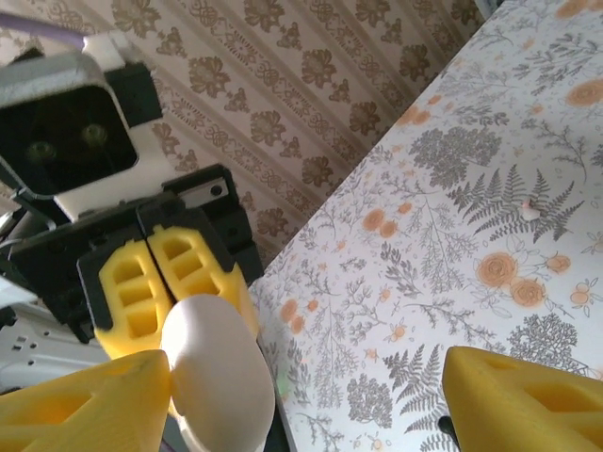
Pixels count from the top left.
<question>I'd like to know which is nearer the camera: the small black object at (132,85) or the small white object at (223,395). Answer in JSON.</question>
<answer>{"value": "small white object"}</answer>
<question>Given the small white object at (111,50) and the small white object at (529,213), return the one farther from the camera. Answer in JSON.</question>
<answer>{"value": "small white object at (529,213)"}</answer>
